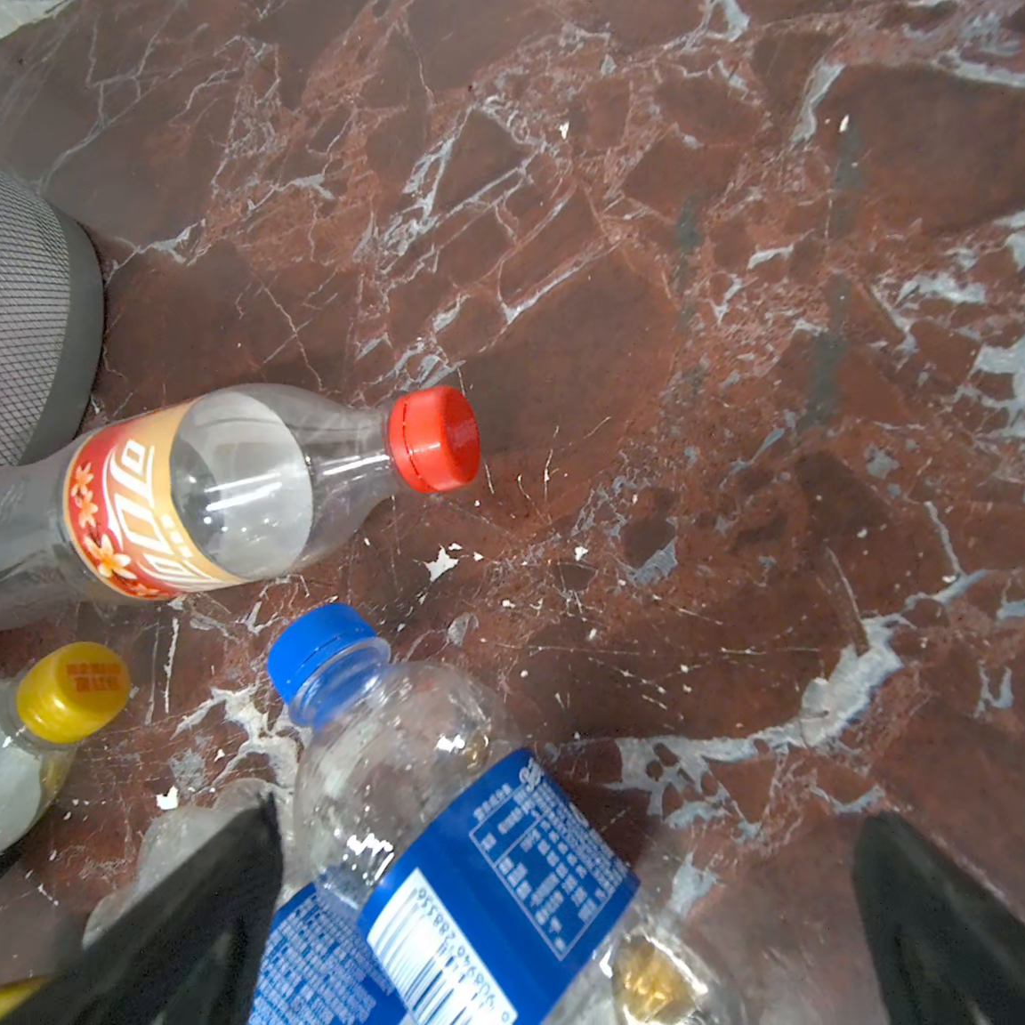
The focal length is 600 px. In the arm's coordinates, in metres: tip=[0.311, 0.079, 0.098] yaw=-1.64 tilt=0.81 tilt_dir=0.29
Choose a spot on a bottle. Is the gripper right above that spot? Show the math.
Bottle: pixel (221, 488)
Where the gripper would land: (659, 763)
Error right in the picture ≈ -0.113 m
Error up in the picture ≈ 0.073 m
Picture right, in the arm's axes = (cos(yaw), sin(yaw)) = (cos(-1.64), sin(-1.64)) = (-0.069, -0.998)
Picture up, in the arm's axes = (-sin(yaw), cos(yaw)) = (0.998, -0.069)
Move = error right · picture right + error up · picture up = -0.113 · (-0.069, -0.998) + 0.073 · (0.998, -0.069) = (0.081, 0.108) m
Goal = tip + move = (0.311, 0.079) + (0.081, 0.108) = (0.392, 0.187) m
Distance to move = √(0.081² + 0.108²) = 0.135 m
Lined up (within 0.02 m)? 0.135 ≥ 0.02, so no
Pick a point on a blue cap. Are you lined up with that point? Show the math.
Blue cap: pixel (328, 630)
Where the gripper would land: (659, 763)
Error right in the picture ≈ -0.086 m
Error up in the picture ≈ 0.036 m
Picture right, in the arm's axes = (cos(yaw), sin(yaw)) = (cos(-1.64), sin(-1.64)) = (-0.069, -0.998)
Picture up, in the arm's axes = (-sin(yaw), cos(yaw)) = (0.998, -0.069)
Move = error right · picture right + error up · picture up = -0.086 · (-0.069, -0.998) + 0.036 · (0.998, -0.069) = (0.042, 0.083) m
Goal = tip + move = (0.311, 0.079) + (0.042, 0.083) = (0.353, 0.162) m
Distance to move = √(0.042² + 0.083²) = 0.093 m
Lined up (within 0.02 m)? 0.093 ≥ 0.02, so no
